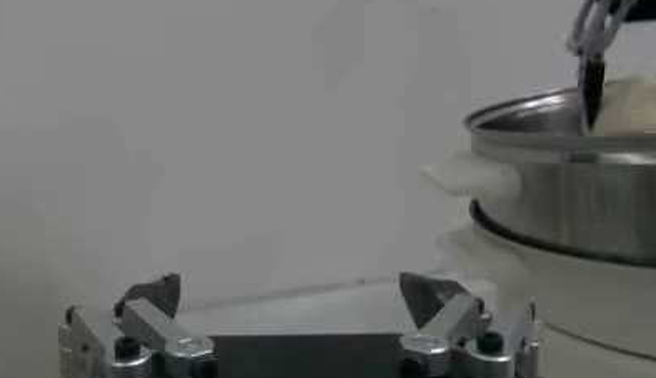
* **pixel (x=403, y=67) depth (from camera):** 666 mm
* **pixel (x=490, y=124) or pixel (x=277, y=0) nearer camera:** pixel (x=490, y=124)
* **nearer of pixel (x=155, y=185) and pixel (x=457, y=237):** pixel (x=457, y=237)
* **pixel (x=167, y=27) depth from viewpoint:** 629 mm
